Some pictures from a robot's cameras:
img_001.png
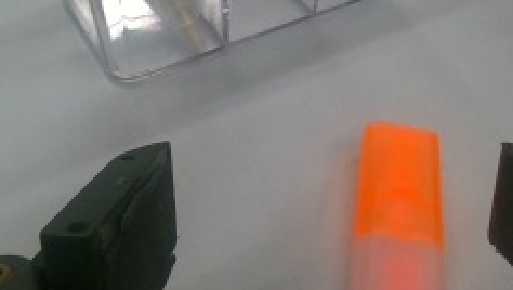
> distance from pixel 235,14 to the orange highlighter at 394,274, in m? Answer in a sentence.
The straight-line distance between pixel 235,14 and the orange highlighter at 394,274 is 0.106 m.
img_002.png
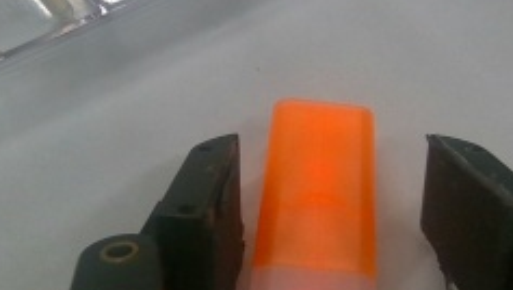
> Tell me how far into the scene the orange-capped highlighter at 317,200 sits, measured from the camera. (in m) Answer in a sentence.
The range from the camera to the orange-capped highlighter at 317,200 is 0.092 m.
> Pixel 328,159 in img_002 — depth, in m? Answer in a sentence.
The range from the camera to pixel 328,159 in img_002 is 0.098 m.
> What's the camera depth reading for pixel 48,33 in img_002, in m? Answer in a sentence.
Measured from the camera, pixel 48,33 in img_002 is 0.136 m away.
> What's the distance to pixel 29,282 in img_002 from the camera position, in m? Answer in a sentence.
The distance from the camera to pixel 29,282 in img_002 comes out to 0.100 m.
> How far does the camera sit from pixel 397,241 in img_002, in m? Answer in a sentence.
Pixel 397,241 in img_002 appears at a camera distance of 0.105 m.
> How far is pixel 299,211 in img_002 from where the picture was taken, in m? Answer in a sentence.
The distance from the camera to pixel 299,211 in img_002 comes out to 0.091 m.
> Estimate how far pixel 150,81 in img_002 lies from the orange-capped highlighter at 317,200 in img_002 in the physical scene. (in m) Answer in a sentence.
The distance of the orange-capped highlighter at 317,200 in img_002 from pixel 150,81 in img_002 is about 0.062 m.
